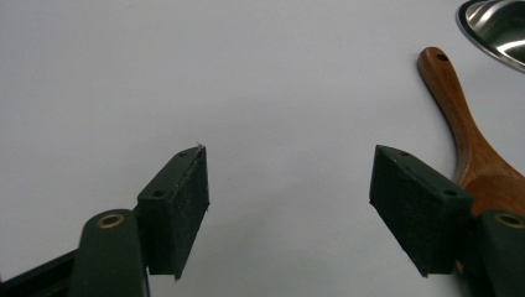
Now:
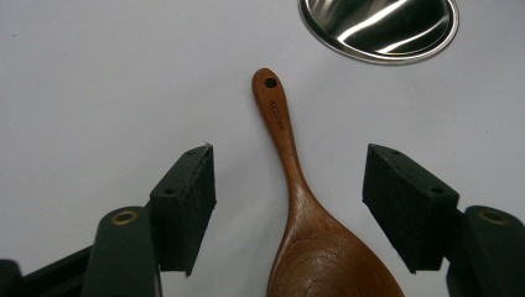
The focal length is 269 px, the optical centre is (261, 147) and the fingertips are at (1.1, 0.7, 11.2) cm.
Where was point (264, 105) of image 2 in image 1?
[437, 71]
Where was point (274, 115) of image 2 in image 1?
[448, 80]
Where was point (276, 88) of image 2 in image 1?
[447, 62]
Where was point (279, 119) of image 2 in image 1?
[453, 83]
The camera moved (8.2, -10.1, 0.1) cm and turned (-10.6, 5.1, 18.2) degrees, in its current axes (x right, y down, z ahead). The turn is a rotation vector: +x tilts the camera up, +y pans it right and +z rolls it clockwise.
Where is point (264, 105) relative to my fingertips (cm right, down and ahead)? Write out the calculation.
In image 1: (437, 71)
Lens distortion: small
Without the rotation = (437, 71) rotated by (10.6, -5.1, -18.2) degrees = (378, -32)
Disparity in y = -32 − 105 = -137 px
Pixels from centre = -32 − 147 = -179 px
Depth = (focal length × move down − pixels from centre × move ahead) ÷ disparity = (269 × (-10.1) − (-179) × 0.1) ÷ (-137) = (-2716.9 − (-17.9)) ÷ (-137) = -2699 ÷ (-137) = 19.7 cm
Right of the camera = (x − centre x) × depth ÷ focal length = (264 − 261) × 19.7 ÷ 269 = 0.2 cm
Down from the camera = (y − centre y) × depth ÷ focal length = (105 − 147) × 19.7 ÷ 269 = -3.1 cm
From the fingertips = (right, down, depth) − fingertips = (0.2, -3.1, 19.7) − (1.1, 0.7, 11.2) = (-0.9, -3.8, 8.5) cm
Between the fingers? no
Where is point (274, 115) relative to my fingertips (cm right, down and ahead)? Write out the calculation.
In image 1: (448, 80)
Lens distortion: small
Without the rotation = (448, 80) rotated by (10.6, -5.1, -18.2) degrees = (390, -25)
Disparity in y = -25 − 115 = -140 px
Pixels from centre = -25 − 147 = -172 px
Depth = (focal length × move down − pixels from centre × move ahead) ÷ disparity = (269 × (-10.1) − (-172) × 0.1) ÷ (-140) = (-2716.9 − (-17.2)) ÷ (-140) = -2699.7 ÷ (-140) = 19.3 cm
Right of the camera = (x − centre x) × depth ÷ focal length = (274 − 261) × 19.3 ÷ 269 = 0.9 cm
Down from the camera = (y − centre y) × depth ÷ focal length = (115 − 147) × 19.3 ÷ 269 = -2.3 cm
From the fingertips = (right, down, depth) − fingertips = (0.9, -2.3, 19.3) − (1.1, 0.7, 11.2) = (-0.2, -3.0, 8.1) cm
Between the fingers? no
